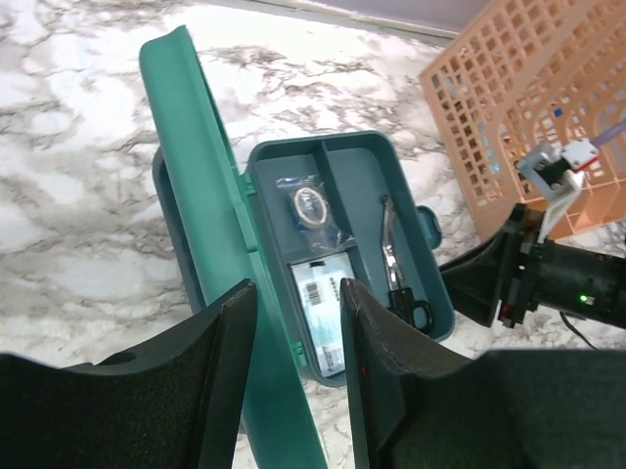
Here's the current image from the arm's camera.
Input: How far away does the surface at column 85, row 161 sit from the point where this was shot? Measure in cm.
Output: 39.2
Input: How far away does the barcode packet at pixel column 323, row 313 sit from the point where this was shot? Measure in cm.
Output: 33.3
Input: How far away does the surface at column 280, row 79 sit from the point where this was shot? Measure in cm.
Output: 51.5
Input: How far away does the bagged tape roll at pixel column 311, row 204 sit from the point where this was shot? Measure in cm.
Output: 35.0
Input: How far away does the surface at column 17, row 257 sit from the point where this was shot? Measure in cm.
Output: 34.7
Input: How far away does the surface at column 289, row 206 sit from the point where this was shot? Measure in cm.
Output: 34.8
